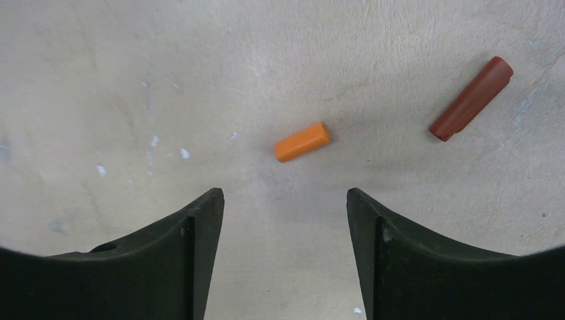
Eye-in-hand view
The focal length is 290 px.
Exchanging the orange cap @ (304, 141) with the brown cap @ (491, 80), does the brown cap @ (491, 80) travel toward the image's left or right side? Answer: left
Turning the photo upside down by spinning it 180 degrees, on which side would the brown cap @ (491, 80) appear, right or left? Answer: left
